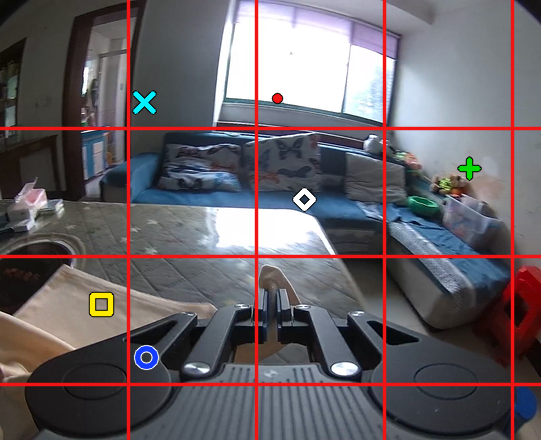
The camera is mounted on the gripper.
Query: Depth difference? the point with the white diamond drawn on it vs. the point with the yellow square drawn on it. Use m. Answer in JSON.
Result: {"result_m": 1.50}
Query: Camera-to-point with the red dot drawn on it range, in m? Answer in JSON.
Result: {"result_m": 2.52}
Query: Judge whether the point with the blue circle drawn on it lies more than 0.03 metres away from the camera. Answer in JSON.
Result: {"result": true}
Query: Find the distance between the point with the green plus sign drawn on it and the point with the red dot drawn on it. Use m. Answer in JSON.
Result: {"result_m": 2.10}
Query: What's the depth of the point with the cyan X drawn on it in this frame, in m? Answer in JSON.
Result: {"result_m": 1.75}
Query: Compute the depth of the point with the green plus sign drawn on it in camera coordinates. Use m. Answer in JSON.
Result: {"result_m": 1.53}
